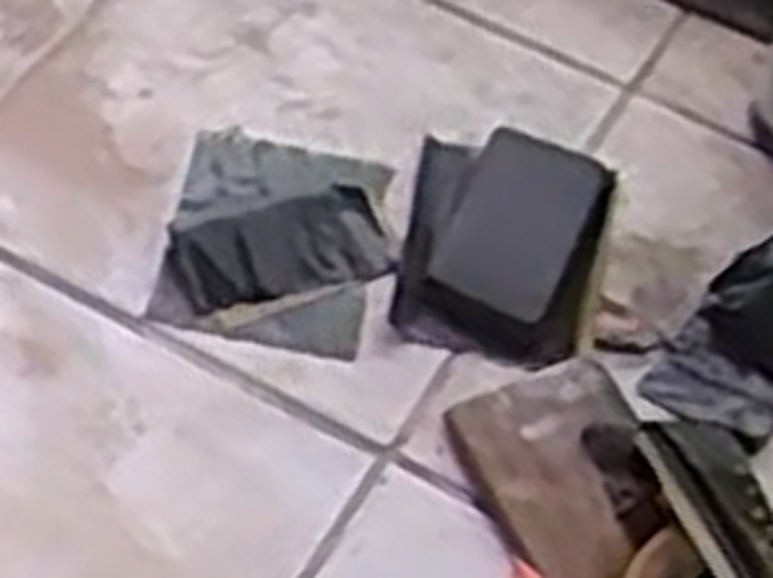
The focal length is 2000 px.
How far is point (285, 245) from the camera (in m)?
1.11
